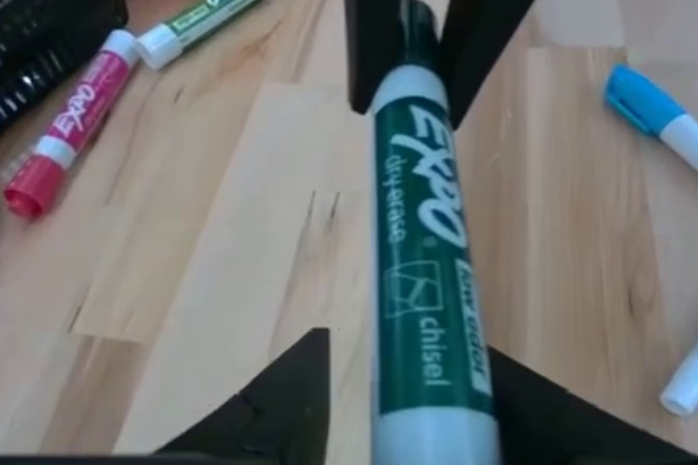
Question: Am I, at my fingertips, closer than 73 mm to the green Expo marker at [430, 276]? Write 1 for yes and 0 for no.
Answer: 1

